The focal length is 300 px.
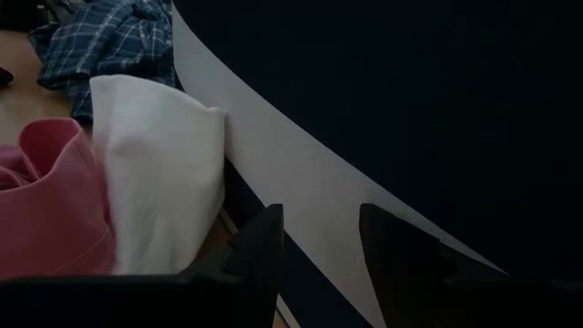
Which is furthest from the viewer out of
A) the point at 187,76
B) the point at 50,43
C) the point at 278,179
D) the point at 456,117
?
the point at 50,43

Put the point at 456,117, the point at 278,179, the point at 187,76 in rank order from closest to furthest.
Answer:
1. the point at 456,117
2. the point at 278,179
3. the point at 187,76

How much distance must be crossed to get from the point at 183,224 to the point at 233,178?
42mm

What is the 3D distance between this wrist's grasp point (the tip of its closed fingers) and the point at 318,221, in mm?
22

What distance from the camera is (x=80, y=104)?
1.123 feet

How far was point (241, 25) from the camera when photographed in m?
0.144

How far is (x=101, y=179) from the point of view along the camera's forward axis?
0.541 feet

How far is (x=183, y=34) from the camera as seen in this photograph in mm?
209

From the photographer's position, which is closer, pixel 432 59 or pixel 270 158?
pixel 432 59

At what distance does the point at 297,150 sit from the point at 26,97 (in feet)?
1.374

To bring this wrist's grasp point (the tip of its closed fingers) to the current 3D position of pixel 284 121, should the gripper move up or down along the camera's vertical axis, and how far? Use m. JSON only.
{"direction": "up", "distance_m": 0.038}

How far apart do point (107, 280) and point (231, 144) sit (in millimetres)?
150

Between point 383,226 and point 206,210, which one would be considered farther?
point 206,210

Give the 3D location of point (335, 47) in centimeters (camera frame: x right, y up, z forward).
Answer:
(1.4, 3.9, 9.9)

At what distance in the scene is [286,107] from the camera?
0.423 ft

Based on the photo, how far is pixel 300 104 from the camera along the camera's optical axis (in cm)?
12.1

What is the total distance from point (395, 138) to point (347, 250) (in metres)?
0.052

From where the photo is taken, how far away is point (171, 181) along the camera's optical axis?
0.567 ft

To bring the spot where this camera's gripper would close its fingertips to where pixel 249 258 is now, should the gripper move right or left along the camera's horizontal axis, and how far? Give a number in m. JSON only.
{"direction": "left", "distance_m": 0.020}

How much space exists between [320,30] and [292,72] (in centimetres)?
2.2

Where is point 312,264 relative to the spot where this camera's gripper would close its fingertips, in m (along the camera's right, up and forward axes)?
(0.000, -0.030, 0.036)

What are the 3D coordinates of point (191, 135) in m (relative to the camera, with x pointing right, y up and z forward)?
(-0.058, 0.017, 0.172)

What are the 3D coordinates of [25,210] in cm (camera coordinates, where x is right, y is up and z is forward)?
(-10.4, -1.7, 11.4)

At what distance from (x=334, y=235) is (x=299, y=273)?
0.049 metres

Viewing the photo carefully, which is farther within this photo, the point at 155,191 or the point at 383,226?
the point at 155,191

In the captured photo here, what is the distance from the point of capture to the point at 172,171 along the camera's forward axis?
0.172m

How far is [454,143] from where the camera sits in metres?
0.075
